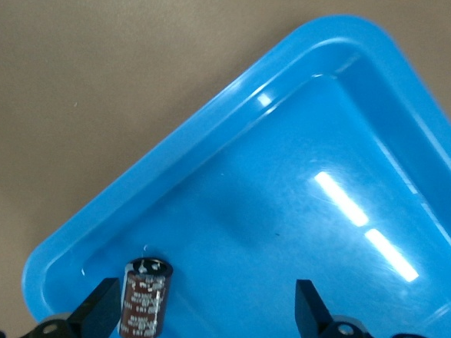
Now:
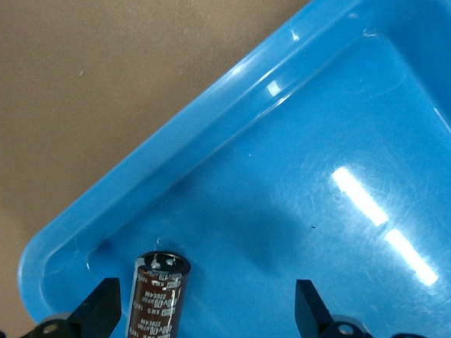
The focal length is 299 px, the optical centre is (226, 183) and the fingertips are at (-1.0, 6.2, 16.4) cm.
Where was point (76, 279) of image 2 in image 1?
[73, 283]
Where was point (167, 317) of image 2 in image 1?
[153, 314]
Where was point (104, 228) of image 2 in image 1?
[98, 238]
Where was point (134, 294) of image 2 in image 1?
[124, 295]
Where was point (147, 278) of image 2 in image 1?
[136, 281]
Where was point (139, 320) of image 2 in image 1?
[129, 317]
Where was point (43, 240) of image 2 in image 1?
[45, 250]
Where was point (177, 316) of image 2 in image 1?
[162, 313]
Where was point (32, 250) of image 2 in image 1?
[35, 259]
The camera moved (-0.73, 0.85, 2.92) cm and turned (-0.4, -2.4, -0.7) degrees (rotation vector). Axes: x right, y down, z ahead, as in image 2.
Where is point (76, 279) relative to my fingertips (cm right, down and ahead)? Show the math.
Match in image 1: (73, 283)
Lens distortion: small, but the shift is too small to rely on once the turn is undone
Depth by eye ≈ 17.5 cm
Right of the camera = (x − centre x) × depth / focal length = (76 − 226) × 17.5 / 299 = -8.8 cm
Down from the camera = (y − centre y) × depth / focal length = (279 − 183) × 17.5 / 299 = 5.6 cm
From the fingertips = (right, down, depth) − fingertips = (-8.8, 5.6, 17.5) − (-1.0, 6.2, 16.4) = (-7.8, -0.6, 1.1) cm
Between the fingers? no
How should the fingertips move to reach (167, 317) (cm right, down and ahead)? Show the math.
Match in image 1: (153, 314)
Lens distortion: small
With the camera's turn undone = (153, 314) rotated by (0.4, 2.4, 0.7) degrees = (165, 309)
Parallax in y = 309 − 317 = -8 px, too small to triangulate
Depth by eye ≈ 15.8 cm
Right of the camera = (x − centre x) × depth / focal length = (167 − 226) × 15.8 / 299 = -3.1 cm
Down from the camera = (y − centre y) × depth / focal length = (317 − 183) × 15.8 / 299 = 7.1 cm
From the fingertips = (right, down, depth) − fingertips = (-3.1, 7.1, 15.8) − (-1.0, 6.2, 16.4) = (-2.1, 0.9, -0.6) cm
Between the fingers? maybe
